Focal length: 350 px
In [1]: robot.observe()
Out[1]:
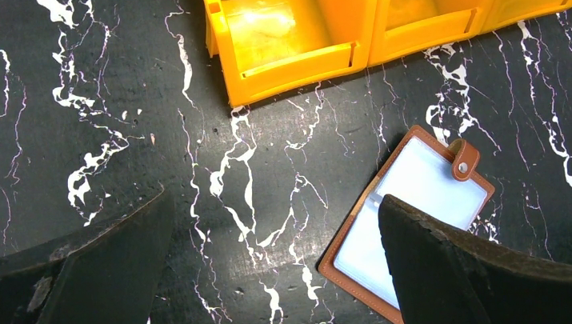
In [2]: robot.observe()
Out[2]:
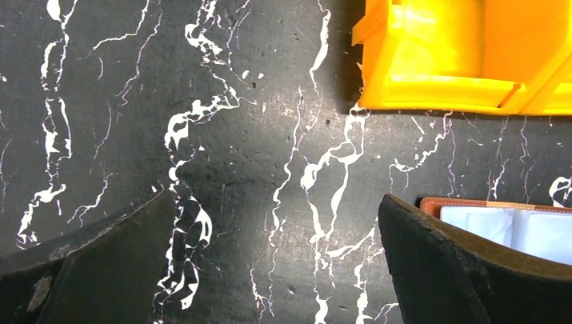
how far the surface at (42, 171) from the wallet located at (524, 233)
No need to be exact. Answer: I get 371mm.
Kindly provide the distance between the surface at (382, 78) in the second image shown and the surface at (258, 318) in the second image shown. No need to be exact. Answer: I'd say 202mm.
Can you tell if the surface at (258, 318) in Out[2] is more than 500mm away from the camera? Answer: no
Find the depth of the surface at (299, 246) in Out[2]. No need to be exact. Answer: The surface at (299, 246) in Out[2] sits about 273mm away.
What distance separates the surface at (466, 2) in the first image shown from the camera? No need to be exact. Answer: That's 313mm.
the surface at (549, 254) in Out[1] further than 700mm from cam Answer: no
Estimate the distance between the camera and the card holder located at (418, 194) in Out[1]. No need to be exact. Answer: The card holder located at (418, 194) in Out[1] sits about 311mm away.
